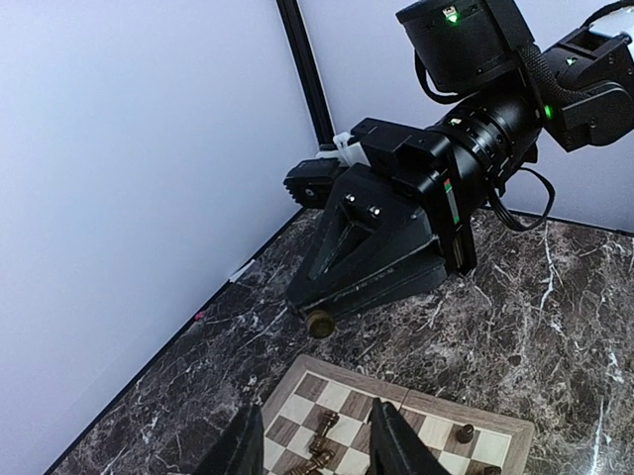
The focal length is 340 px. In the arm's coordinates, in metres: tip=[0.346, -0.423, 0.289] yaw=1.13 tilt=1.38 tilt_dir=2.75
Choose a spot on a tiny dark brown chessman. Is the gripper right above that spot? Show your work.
Tiny dark brown chessman: at (466, 434)
Spot straight below the gripper: below the picture
Gap right in the picture: about 0.084 m
Gap up in the picture: about 0.059 m
Picture right, in the arm's axes = (cos(yaw), sin(yaw)) = (cos(1.13), sin(1.13)) = (0.427, 0.904)
Picture up, in the arm's axes = (-sin(yaw), cos(yaw)) = (-0.904, 0.427)
Move = gap right * picture right + gap up * picture up = 0.084 * (0.427, 0.904) + 0.059 * (-0.904, 0.427) = (-0.017, 0.101) m
Goal = tip + move = (0.346, -0.423) + (-0.017, 0.101) = (0.329, -0.322) m
Distance to move = sqrt((-0.017)^2 + 0.101^2) = 0.102 m
Lined up (within 0.02 m)? 0.102 >= 0.02, so no
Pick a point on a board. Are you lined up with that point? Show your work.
Board: at (315, 386)
Spot straight below the gripper: below the picture
Gap right in the picture: about -0.064 m
Gap up in the picture: about 0.156 m
Picture right, in the arm's axes = (cos(yaw), sin(yaw)) = (cos(1.13), sin(1.13)) = (0.427, 0.904)
Picture up, in the arm's axes = (-sin(yaw), cos(yaw)) = (-0.904, 0.427)
Move = gap right * picture right + gap up * picture up = -0.064 * (0.427, 0.904) + 0.156 * (-0.904, 0.427) = (-0.168, 0.009) m
Goal = tip + move = (0.346, -0.423) + (-0.168, 0.009) = (0.178, -0.414) m
Distance to move = sqrt((-0.168)^2 + 0.009^2) = 0.168 m
Lined up (within 0.02 m)? 0.168 >= 0.02, so no
